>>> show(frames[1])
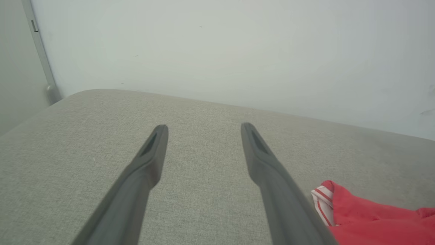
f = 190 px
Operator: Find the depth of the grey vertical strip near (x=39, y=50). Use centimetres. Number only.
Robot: 61.7
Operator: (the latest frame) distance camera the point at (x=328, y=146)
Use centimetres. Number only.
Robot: 38.5
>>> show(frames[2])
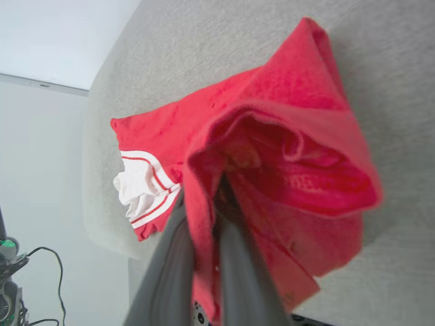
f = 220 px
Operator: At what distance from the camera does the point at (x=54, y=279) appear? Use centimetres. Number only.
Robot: 81.6
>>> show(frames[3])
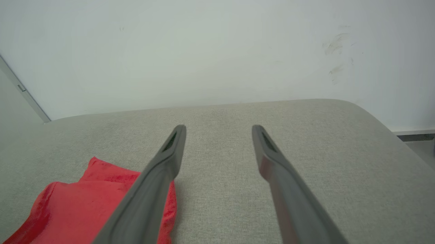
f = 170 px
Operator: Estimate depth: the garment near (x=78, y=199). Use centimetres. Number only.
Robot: 24.6
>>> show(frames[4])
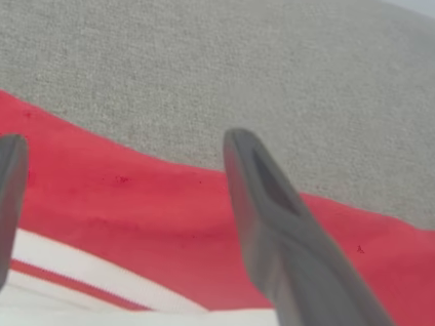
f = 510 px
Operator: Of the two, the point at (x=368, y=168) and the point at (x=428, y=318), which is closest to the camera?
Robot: point at (x=428, y=318)
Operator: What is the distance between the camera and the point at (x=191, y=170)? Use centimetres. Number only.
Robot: 25.1
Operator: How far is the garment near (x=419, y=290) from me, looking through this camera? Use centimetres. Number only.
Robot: 28.2
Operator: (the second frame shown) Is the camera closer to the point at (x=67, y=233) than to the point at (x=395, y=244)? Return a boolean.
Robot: false
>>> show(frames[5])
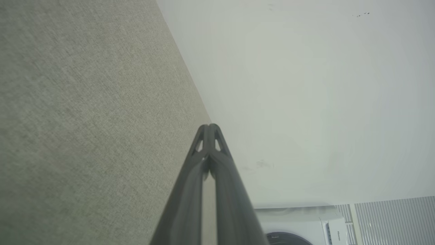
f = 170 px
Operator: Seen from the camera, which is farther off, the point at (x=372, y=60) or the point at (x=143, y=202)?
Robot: point at (x=372, y=60)
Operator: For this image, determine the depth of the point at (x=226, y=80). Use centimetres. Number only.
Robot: 65.2
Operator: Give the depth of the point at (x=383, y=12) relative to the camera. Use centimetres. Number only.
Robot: 47.2
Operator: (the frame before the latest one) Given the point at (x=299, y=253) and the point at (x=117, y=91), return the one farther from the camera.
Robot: point at (x=117, y=91)
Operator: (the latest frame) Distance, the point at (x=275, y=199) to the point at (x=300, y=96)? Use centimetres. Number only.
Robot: 80.9
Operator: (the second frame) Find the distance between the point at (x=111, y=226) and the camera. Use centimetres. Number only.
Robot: 45.8
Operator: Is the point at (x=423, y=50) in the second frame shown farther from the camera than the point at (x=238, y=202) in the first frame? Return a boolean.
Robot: false
